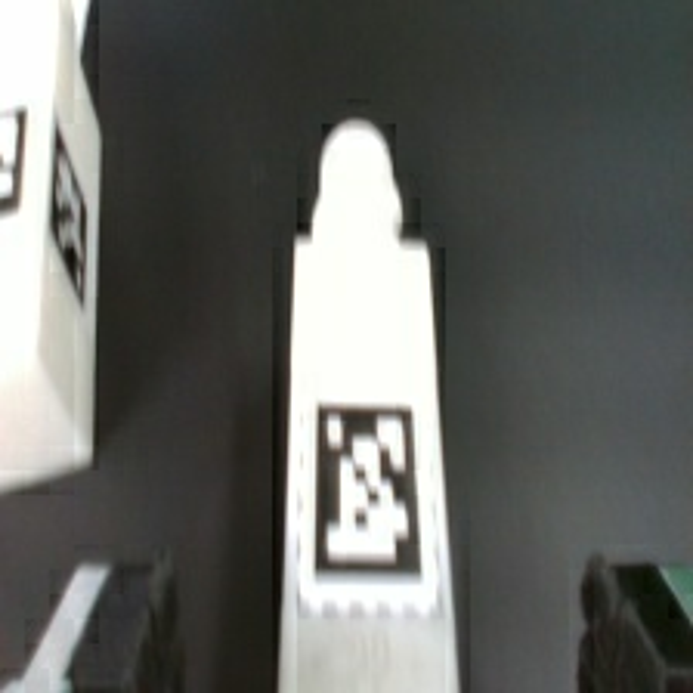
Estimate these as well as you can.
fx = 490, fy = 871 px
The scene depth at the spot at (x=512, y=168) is 15.7 cm.
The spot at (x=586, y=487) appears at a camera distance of 12.7 cm.
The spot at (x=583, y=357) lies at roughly 13.8 cm from the camera.
